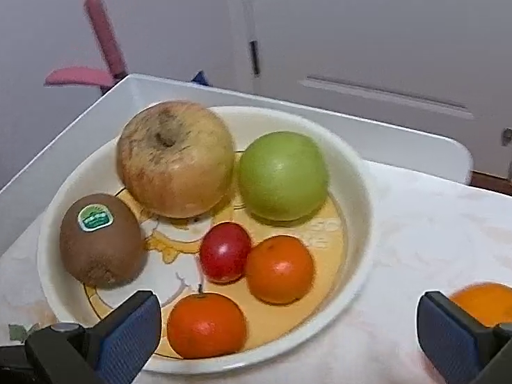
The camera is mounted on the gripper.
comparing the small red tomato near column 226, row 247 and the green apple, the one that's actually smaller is the small red tomato.
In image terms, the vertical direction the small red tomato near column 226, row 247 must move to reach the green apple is up.
